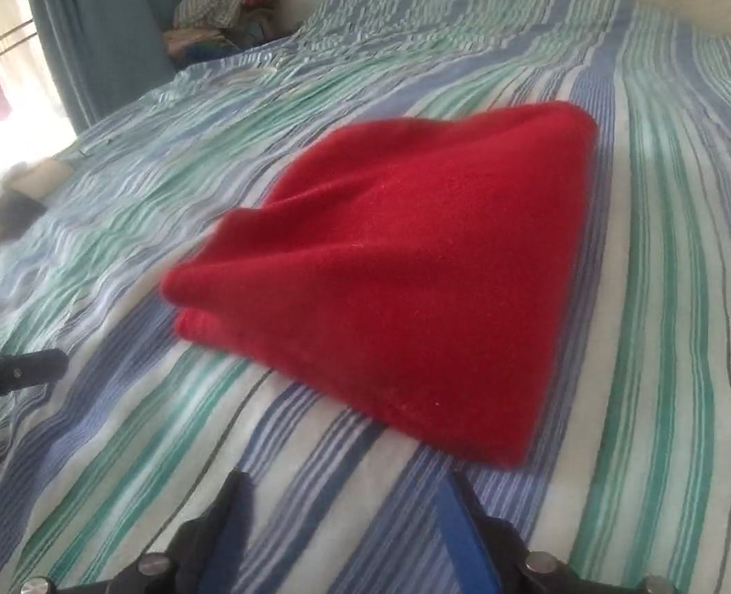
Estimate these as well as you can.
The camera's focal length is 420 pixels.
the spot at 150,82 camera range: 158cm
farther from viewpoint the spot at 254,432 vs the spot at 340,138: The spot at 340,138
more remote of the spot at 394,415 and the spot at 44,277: The spot at 44,277
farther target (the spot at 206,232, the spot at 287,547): The spot at 206,232
